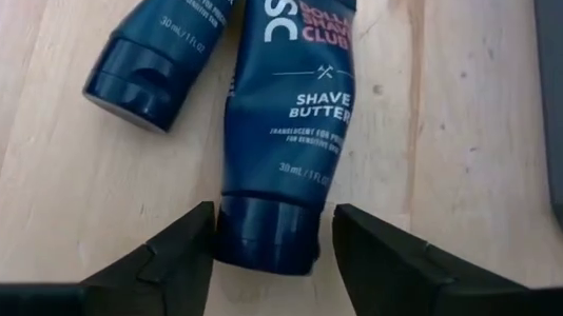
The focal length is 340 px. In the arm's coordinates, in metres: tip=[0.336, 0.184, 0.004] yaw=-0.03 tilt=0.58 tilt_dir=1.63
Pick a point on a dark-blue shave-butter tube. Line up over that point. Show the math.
Dark-blue shave-butter tube: at (289, 123)
Where the gripper would land: (270, 215)
Offset right in the image: about 0.004 m
Offset up in the image: about 0.023 m
Image right, in the arm's axes = (cos(yaw), sin(yaw)) = (cos(-0.03), sin(-0.03)) = (1.000, -0.030)
Image up, in the arm's axes = (-sin(yaw), cos(yaw)) = (0.030, 1.000)
Move = offset right * image right + offset up * image up = 0.004 * (1.000, -0.030) + 0.023 * (0.030, 1.000) = (0.005, 0.023) m
Goal = tip + move = (0.336, 0.184) + (0.005, 0.023) = (0.341, 0.207) m
Distance to move = sqrt(0.005^2 + 0.023^2) = 0.024 m
Lined up to begin with (within 0.02 m)? 0.024 >= 0.02, so no
